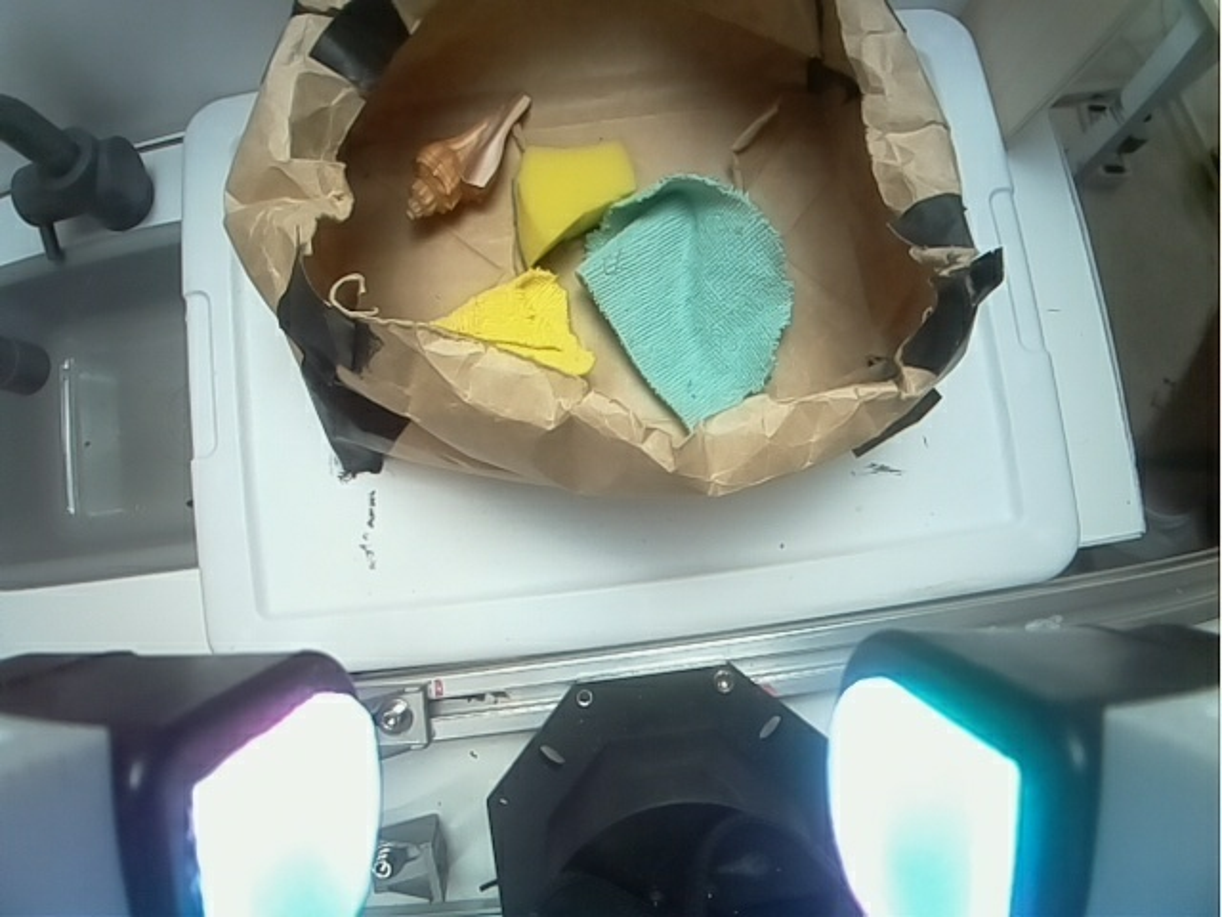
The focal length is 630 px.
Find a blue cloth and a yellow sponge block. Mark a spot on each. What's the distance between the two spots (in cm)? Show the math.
Blue cloth: at (690, 291), depth ≈ 28.6 cm
Yellow sponge block: at (568, 186), depth ≈ 28.8 cm
Offset across the image ≈ 7.5 cm
Depth offset = 28.8 - 28.6 = 0.2 cm
Total distance = sqrt(offset across the image^2 + depth offset^2) = sqrt(7.5^2 + 0.2^2) = 7.5 cm
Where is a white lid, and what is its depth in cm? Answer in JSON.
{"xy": [629, 556], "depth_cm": 28.7}
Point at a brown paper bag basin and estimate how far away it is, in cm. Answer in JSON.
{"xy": [266, 165], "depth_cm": 20.9}
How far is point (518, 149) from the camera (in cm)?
31.0
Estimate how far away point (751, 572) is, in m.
0.28
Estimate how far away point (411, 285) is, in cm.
30.6
